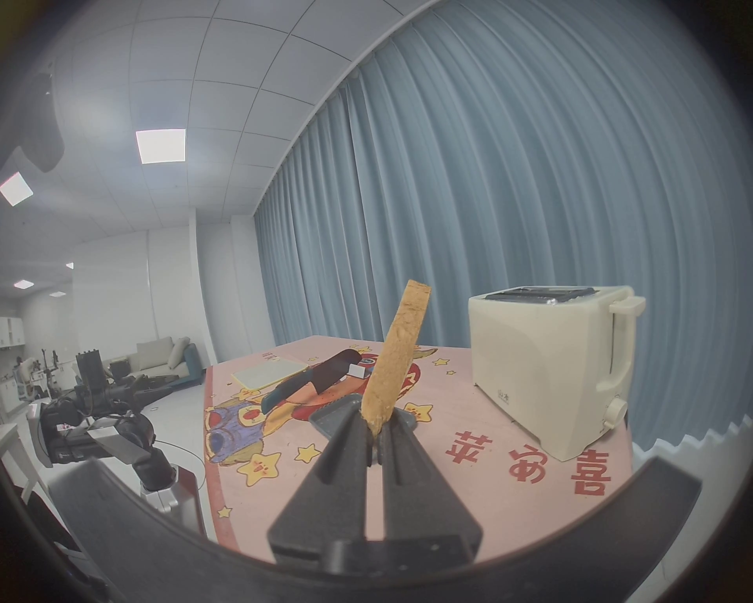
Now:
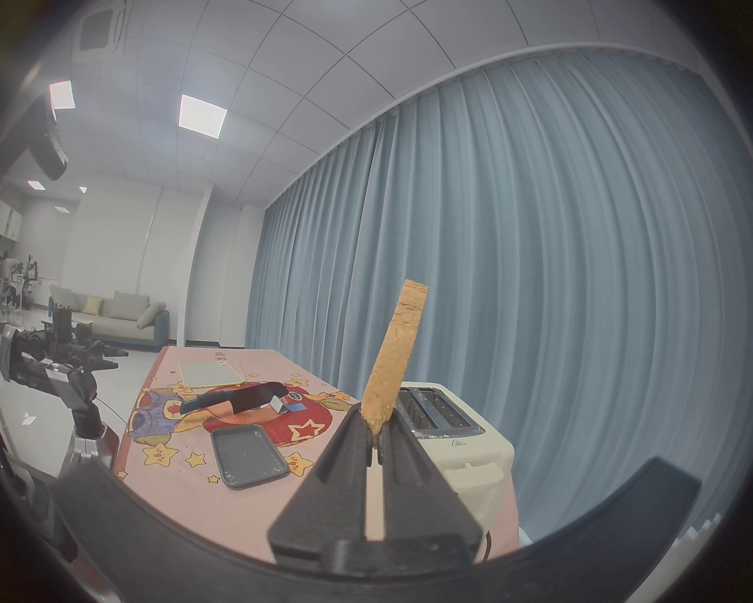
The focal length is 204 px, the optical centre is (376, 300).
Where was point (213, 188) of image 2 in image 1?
[196, 212]
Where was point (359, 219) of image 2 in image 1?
[357, 187]
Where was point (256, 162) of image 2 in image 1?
[231, 171]
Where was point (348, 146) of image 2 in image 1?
[319, 122]
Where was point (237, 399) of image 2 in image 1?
[317, 378]
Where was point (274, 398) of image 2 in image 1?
[352, 366]
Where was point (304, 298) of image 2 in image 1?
[323, 282]
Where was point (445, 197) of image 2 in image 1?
[440, 138]
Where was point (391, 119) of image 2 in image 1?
[355, 82]
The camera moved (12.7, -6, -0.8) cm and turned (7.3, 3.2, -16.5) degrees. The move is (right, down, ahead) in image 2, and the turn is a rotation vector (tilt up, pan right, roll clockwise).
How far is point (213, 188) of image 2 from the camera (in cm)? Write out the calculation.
Match in image 1: (196, 212)
Lens distortion: too large to triangulate
Depth by eye: about 273.1 cm
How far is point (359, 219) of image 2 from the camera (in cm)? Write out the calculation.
Match in image 1: (357, 187)
Lens distortion: too large to triangulate
Depth by eye: about 147.2 cm
